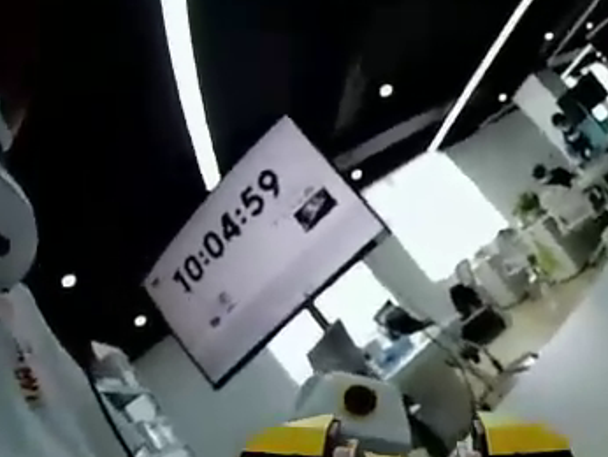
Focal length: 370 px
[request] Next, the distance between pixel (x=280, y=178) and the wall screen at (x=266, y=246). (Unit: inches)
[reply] 6.1
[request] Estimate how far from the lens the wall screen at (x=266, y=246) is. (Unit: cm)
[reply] 83.7
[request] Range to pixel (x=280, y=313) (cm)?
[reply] 83.0
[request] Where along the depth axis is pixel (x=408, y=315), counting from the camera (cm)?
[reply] 445.8
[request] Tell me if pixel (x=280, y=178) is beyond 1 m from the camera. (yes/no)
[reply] no
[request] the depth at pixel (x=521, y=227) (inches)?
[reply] 149.6
